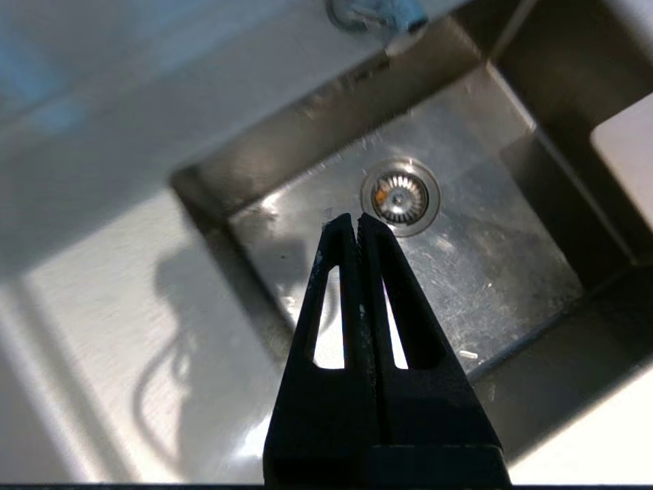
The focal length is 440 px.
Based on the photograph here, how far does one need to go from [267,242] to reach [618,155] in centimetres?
43.6

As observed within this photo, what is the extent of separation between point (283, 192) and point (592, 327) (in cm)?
43.2

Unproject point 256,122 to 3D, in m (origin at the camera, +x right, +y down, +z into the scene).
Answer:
(-0.067, -0.117, 0.422)

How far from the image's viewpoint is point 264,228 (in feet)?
2.092

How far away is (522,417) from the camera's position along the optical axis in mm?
458

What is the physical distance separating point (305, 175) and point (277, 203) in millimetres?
57

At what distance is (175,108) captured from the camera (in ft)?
1.355

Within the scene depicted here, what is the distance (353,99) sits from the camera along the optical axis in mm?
498

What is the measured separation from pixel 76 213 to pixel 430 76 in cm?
43.8

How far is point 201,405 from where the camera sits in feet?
1.163

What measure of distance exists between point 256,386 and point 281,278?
10.94 inches

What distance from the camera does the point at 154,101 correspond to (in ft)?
1.349

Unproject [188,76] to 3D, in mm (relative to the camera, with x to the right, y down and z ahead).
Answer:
(-131, -160, 418)

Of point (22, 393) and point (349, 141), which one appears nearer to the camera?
point (22, 393)

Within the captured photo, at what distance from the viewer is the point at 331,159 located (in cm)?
63.7

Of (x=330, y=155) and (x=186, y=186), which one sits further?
(x=330, y=155)

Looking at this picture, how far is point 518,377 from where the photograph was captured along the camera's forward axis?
20.82 inches

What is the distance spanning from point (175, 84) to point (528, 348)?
1.722 feet

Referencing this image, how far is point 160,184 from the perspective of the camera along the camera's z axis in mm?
399

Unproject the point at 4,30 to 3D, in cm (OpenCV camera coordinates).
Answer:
(-21.0, -13.9, 28.3)

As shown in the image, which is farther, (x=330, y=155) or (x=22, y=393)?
(x=330, y=155)
